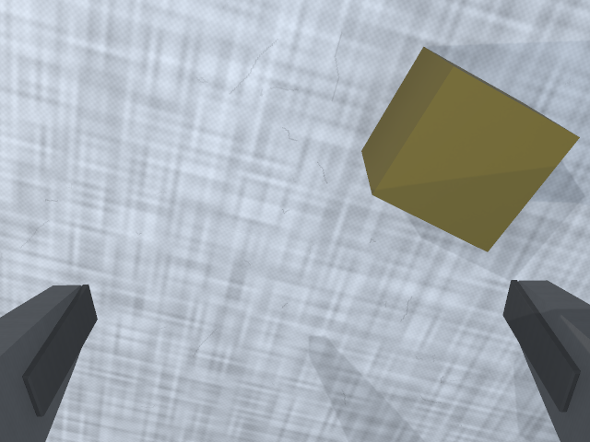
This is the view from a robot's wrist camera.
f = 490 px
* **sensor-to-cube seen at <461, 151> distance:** 5 in
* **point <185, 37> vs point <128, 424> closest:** point <185, 37>
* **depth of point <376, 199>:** 7 in
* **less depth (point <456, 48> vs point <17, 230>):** point <456, 48>
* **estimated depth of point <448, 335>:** 9 in
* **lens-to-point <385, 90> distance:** 7 in
